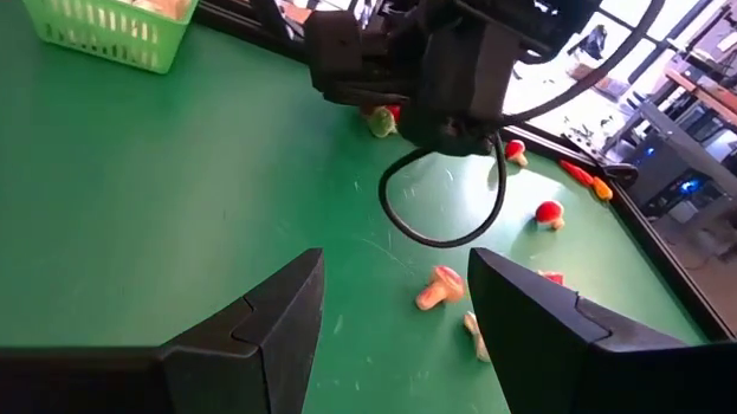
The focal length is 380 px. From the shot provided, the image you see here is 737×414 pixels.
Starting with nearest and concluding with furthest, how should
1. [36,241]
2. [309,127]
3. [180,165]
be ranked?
[36,241] → [180,165] → [309,127]

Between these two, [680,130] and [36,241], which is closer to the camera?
[36,241]

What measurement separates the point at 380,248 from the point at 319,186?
0.236 ft

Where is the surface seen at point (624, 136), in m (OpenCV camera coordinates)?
(2.158, -0.594, 3.207)

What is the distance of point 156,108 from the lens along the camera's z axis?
30.1 centimetres

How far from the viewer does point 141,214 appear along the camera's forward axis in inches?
9.07

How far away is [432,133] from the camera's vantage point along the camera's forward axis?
24.9 centimetres

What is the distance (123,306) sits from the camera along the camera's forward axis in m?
0.191

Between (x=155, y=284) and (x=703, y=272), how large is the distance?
337.3 centimetres

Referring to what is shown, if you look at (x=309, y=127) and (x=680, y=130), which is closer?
(x=309, y=127)

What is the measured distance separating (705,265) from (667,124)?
3.449ft

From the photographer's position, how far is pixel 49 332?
0.171 meters

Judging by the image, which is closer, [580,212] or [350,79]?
[350,79]

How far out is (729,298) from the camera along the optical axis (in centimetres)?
244.5

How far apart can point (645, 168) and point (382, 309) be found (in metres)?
3.162

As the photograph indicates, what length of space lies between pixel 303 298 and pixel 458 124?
0.597 ft

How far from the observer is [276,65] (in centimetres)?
42.6

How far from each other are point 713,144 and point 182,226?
367.9 cm

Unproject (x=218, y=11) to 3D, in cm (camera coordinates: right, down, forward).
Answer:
(-16.7, -21.8, 42.4)

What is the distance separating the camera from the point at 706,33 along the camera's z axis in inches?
125.67

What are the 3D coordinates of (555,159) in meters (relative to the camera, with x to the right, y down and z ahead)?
(0.279, -0.072, 0.570)

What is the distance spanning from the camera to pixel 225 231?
24.7 cm

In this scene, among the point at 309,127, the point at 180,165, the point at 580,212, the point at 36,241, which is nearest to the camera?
the point at 36,241
